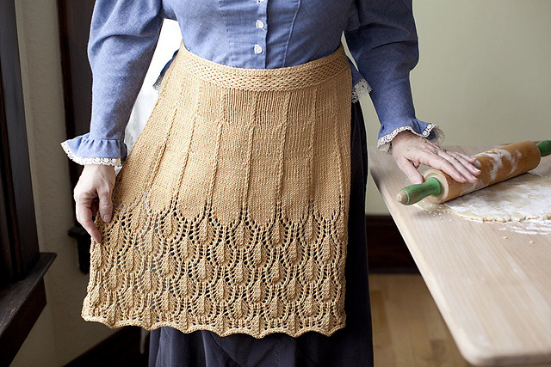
### For my lab report, what is the width of the wooden rolling pin?
1. 0.1 feet
2. 0.2 feet
2. 0.2 feet

### Tell me the actual length of the ruffled sleeve cuff at 95,150.
1. 0.2 feet
2. 0.4 feet
2. 0.4 feet

### what's the real distance the ruffled sleeve cuff at 95,150 to the ribbed waistband of apron at 263,76
1. 1.2 feet
2. 2.6 feet
1. 1.2 feet

